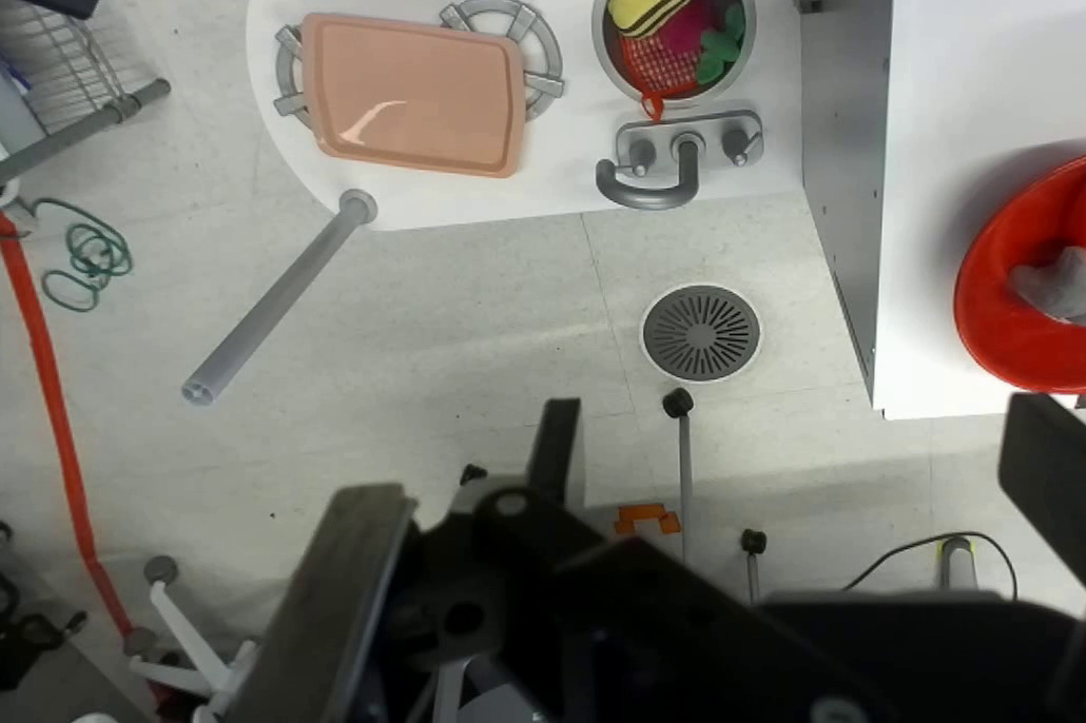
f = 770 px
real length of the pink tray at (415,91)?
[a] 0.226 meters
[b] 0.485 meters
a

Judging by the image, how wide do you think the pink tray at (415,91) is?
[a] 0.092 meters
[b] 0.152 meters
b

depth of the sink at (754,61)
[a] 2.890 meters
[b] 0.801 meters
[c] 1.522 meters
b

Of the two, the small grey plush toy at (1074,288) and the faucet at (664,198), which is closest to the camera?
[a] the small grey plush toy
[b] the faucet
a

